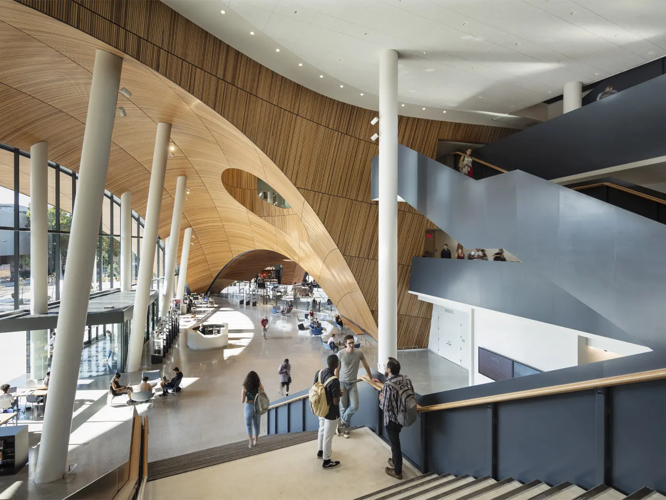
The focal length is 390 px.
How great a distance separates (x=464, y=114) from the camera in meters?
11.9

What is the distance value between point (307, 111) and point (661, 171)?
8.38 metres

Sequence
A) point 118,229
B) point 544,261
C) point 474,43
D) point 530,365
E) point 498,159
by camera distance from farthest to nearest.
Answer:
1. point 118,229
2. point 498,159
3. point 530,365
4. point 474,43
5. point 544,261

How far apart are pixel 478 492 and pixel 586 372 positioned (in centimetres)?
125

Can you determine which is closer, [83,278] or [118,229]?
[83,278]

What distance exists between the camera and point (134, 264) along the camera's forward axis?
70.4ft

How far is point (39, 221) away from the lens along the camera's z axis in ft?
38.3

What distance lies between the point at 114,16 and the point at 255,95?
321 cm

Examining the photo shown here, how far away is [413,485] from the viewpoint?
363 cm

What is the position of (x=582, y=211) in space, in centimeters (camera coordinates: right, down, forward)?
(341, -53, 532)

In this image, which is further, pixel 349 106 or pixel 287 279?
pixel 287 279

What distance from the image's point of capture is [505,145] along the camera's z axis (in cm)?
1116

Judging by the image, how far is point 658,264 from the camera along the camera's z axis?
14.0 ft

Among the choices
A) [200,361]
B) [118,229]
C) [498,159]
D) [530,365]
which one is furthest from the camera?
[118,229]

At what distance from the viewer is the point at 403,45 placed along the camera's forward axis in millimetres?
7668

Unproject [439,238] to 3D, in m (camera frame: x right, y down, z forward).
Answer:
(4.21, -0.47, 15.45)

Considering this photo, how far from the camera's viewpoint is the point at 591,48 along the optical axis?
25.7 ft

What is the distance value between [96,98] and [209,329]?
12.8 m

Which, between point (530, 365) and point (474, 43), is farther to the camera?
point (530, 365)

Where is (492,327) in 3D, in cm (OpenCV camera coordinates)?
(442, 213, 1077)

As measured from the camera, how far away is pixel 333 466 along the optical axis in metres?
4.11

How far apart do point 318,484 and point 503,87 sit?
9.86 meters

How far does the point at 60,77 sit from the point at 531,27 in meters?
9.77
